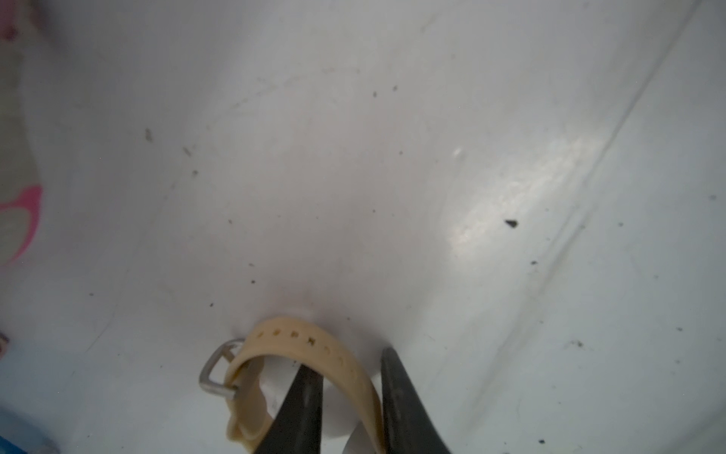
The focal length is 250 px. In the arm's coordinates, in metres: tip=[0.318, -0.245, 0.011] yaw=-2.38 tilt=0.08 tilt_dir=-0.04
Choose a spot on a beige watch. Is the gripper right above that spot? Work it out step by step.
Beige watch: at (298, 335)
Going straight down, the gripper lands at: (359, 365)
Gap right in the picture ≈ -0.020 m
Gap up in the picture ≈ 0.019 m
Picture right, in the arm's axes = (cos(yaw), sin(yaw)) = (cos(-2.38), sin(-2.38)) = (-0.724, -0.690)
Picture up, in the arm's axes = (-sin(yaw), cos(yaw)) = (0.690, -0.724)
Move = gap right × picture right + gap up × picture up = -0.020 × (-0.724, -0.690) + 0.019 × (0.690, -0.724) = (0.028, 0.000) m
Goal = tip + move = (0.318, -0.245) + (0.028, 0.000) = (0.346, -0.245) m
Distance to move = √(0.028² + 0.000²) = 0.028 m
Lined up (within 0.02 m)? 0.028 ≥ 0.02, so no
